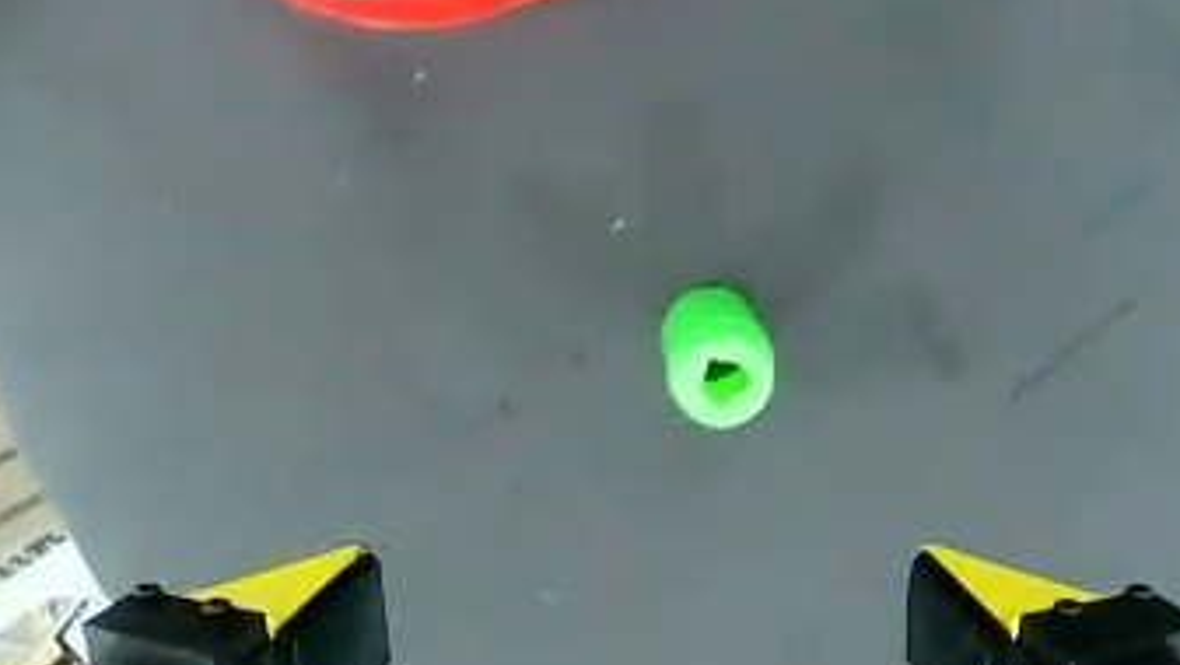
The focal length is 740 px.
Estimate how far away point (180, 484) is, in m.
0.230
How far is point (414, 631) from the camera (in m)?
0.237
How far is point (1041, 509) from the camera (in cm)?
22.6
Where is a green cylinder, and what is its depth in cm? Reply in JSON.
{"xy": [712, 358], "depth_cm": 16.8}
